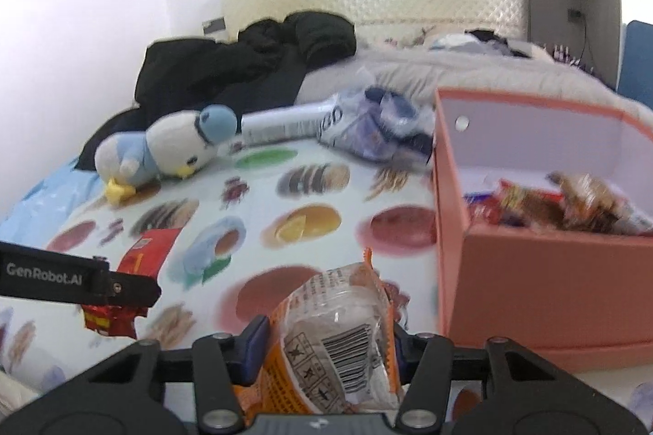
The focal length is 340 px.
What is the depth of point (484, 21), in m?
1.428
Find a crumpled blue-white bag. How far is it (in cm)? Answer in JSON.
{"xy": [379, 127], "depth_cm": 44.5}
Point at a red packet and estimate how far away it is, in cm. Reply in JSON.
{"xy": [153, 252], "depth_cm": 19.8}
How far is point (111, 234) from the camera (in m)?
0.431
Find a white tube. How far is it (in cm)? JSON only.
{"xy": [283, 125], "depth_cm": 58.1}
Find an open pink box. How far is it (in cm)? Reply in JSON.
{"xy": [543, 273], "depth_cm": 14.0}
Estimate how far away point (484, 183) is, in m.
0.401
